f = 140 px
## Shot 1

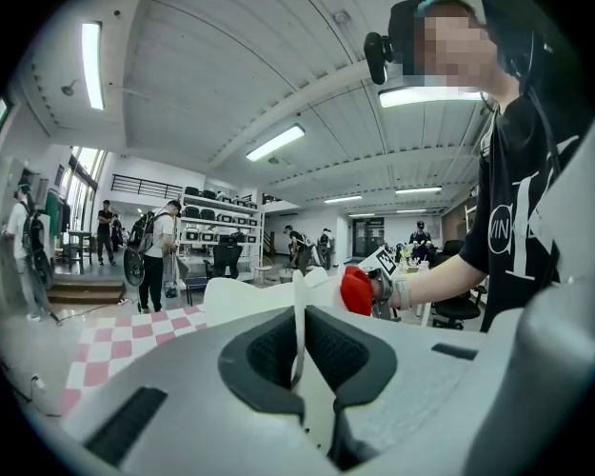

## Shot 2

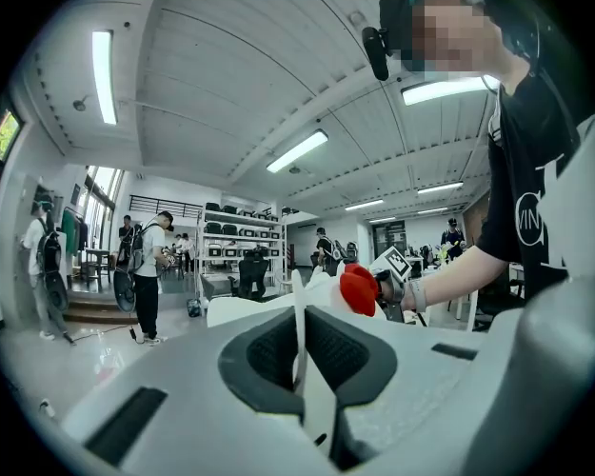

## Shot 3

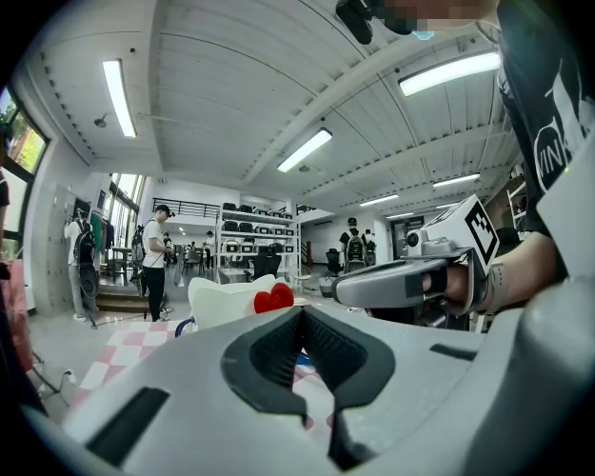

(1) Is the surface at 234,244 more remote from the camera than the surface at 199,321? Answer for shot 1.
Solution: yes
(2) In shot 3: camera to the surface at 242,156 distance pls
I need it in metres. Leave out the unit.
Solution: 2.45
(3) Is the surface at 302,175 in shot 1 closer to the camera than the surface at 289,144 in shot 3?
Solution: no
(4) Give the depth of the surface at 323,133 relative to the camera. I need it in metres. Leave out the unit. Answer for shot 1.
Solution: 2.03
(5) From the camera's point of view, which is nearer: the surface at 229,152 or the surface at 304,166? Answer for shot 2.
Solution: surface at 229,152
